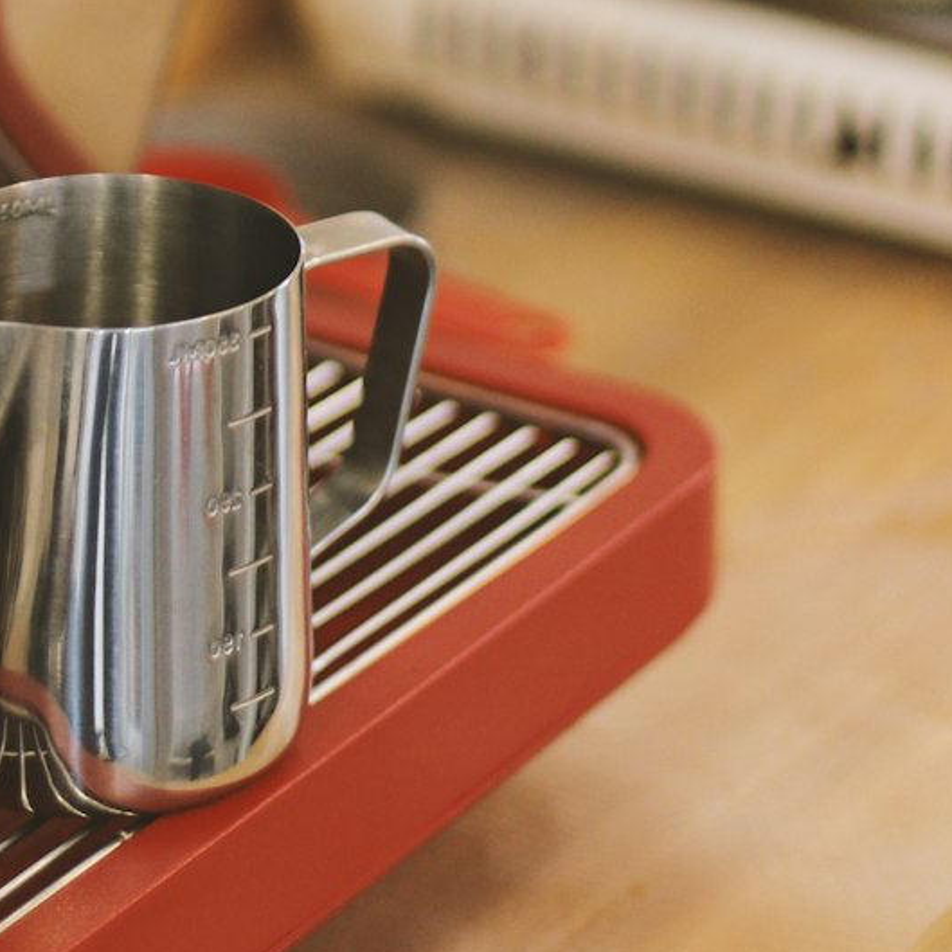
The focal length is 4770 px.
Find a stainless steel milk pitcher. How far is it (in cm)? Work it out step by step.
Pixel: (123, 488)
Edge pixels: (36, 807), (202, 186)
Apparent size = sqrt((202 - 36)^2 + (807 - 186)^2) = 643 px
Real size ≈ 13.8 cm
Depth = focal length * real size / apparent size = 4770 * 13.8 / 643 = 102.4 cm
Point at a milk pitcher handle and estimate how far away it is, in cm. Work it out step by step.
Pixel: (378, 362)
Edge pixels: (324, 546), (386, 218)
Apparent size = sqrt((386 - 324)^2 + (546 - 218)^2) = 334 px
Real size ≈ 7.7 cm
Depth = focal length * real size / apparent size = 4770 * 7.7 / 334 = 110.0 cm
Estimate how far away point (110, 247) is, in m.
1.06
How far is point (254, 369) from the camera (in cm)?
100.8
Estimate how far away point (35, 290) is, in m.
1.06
